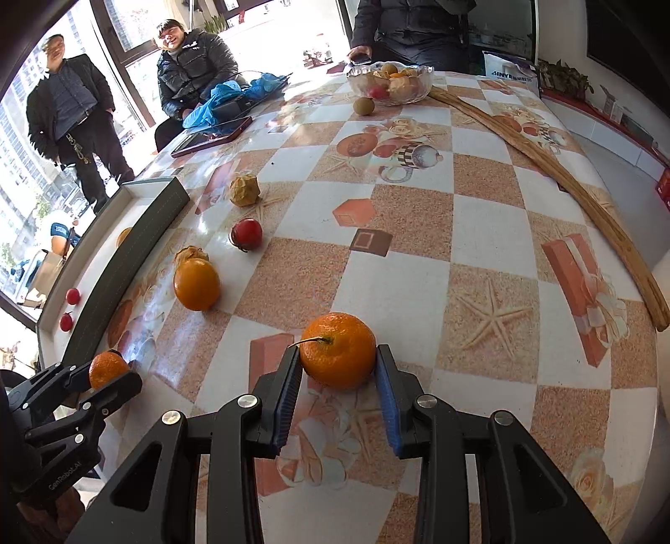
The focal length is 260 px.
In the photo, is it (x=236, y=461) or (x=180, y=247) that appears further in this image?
(x=180, y=247)

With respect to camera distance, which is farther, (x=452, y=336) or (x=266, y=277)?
(x=266, y=277)

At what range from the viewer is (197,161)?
31.3cm

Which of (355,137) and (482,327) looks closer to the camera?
(482,327)

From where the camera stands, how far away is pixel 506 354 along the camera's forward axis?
0.370 feet

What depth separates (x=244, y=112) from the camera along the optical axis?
0.372 m

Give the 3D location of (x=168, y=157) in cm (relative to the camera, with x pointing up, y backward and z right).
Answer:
(24.6, -37.1, -32.2)

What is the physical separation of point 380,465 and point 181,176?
1.307ft

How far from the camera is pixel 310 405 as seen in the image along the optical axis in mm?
122

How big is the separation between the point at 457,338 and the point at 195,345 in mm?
163

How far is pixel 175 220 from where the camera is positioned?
240 millimetres

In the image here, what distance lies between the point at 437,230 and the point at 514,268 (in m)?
0.057

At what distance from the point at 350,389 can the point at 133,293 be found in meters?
0.225

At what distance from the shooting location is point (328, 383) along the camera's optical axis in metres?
0.107

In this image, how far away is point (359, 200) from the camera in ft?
0.624

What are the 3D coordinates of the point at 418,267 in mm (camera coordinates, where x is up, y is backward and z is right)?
(11, -150, 48)

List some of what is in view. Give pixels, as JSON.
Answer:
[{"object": "glass bowl", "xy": [392, 84]}]

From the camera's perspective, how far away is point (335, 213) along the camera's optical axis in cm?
18.8
